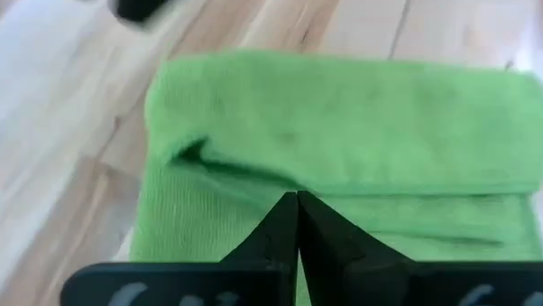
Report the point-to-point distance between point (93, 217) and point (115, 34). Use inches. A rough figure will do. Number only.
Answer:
4
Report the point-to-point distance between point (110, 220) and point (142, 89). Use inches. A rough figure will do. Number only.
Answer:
3
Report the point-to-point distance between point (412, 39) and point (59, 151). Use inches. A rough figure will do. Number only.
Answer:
9
